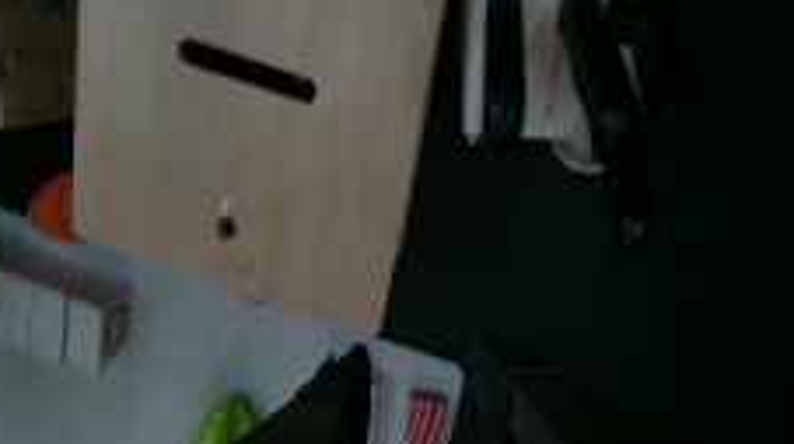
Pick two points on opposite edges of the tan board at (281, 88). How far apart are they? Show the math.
True span ≈ 14.3 cm
Endpoints: (77, 81), (423, 94)
Span in pixels = √((423 - 77)² + (94 - 81)²) = 346 px
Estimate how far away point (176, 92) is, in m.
0.222
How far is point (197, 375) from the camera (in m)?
0.365
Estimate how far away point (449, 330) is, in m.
0.348
